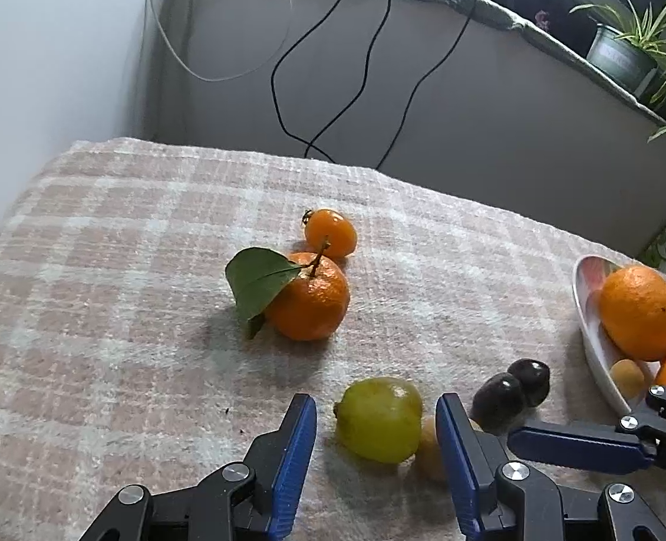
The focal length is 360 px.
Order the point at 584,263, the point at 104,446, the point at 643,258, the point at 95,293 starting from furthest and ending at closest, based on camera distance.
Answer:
the point at 643,258, the point at 584,263, the point at 95,293, the point at 104,446

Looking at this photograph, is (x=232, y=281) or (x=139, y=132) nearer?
(x=232, y=281)

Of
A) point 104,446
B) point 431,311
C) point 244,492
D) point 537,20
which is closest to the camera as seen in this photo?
point 244,492

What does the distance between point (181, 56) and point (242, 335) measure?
470 millimetres

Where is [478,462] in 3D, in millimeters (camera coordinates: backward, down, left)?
(-75, 47, -35)

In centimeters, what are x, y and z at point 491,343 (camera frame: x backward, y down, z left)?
(-18.4, 3.9, -8.7)

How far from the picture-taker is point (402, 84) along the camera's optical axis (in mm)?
469

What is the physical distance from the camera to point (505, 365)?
0.17m

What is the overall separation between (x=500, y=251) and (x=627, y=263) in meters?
0.24

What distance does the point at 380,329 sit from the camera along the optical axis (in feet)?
0.57

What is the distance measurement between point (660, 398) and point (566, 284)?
0.560 feet

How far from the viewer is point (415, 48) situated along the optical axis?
1.399 feet

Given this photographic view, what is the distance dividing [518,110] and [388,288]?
49.4 centimetres

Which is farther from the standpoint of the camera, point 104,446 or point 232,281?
point 232,281

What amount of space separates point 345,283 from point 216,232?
8.2 cm

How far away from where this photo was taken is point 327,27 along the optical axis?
400mm

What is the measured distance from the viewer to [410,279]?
202 millimetres

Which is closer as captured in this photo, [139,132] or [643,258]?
[139,132]

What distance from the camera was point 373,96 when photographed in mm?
481

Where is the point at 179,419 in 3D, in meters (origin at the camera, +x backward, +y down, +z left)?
(-0.117, 0.053, 0.058)

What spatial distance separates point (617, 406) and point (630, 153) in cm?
69.7

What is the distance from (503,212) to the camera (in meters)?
0.30

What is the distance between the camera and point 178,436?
112mm
